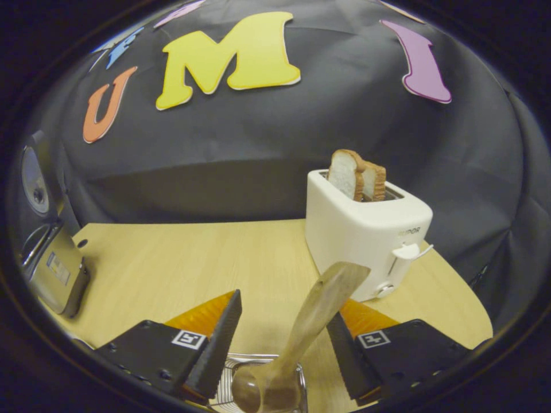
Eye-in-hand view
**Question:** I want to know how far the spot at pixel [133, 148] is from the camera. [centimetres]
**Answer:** 40.5 cm

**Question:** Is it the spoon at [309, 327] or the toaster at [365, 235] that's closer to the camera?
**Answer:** the spoon

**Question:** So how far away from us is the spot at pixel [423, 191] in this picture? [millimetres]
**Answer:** 377 mm

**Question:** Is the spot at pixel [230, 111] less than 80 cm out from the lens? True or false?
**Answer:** true

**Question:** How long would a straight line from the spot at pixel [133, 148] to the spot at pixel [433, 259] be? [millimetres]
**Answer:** 795 mm

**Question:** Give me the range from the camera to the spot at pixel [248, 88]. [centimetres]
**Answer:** 32.7 cm

